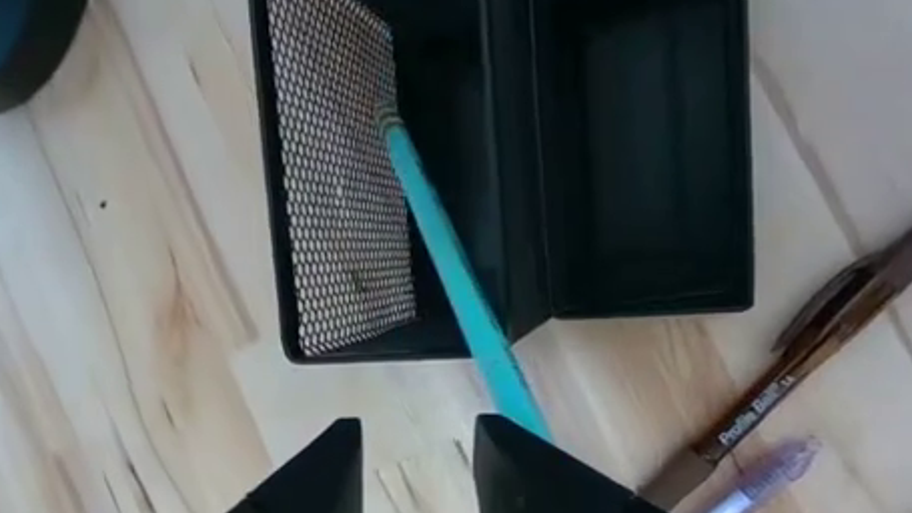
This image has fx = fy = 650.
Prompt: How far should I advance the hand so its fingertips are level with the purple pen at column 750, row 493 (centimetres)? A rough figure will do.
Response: Approximately 7 cm.

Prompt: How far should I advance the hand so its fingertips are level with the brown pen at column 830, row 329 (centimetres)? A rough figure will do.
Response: The brown pen at column 830, row 329: 8 cm.

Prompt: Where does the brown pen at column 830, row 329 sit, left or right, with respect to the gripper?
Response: Pretty sure it's right.

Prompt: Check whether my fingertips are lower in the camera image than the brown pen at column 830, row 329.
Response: Yes.

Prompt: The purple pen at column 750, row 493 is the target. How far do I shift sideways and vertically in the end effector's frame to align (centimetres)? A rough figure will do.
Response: The gripper should go 11 cm to the right and 6 cm down.

